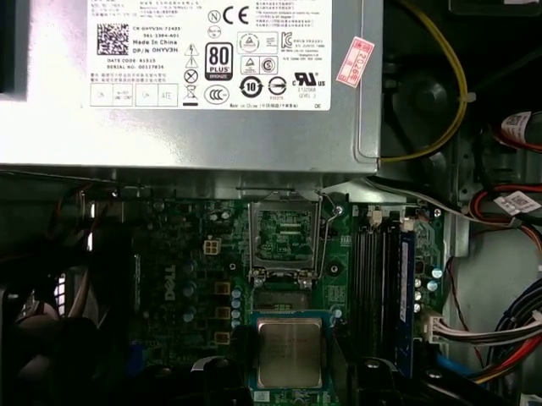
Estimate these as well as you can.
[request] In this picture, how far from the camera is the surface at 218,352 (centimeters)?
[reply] ~24.9 cm
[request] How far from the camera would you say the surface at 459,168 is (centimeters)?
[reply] ~25.0 cm
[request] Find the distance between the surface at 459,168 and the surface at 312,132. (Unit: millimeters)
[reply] ~193 mm
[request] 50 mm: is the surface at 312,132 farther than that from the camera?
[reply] yes
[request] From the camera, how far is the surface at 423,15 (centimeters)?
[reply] ~16.6 cm
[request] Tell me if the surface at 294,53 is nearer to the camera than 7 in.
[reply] yes
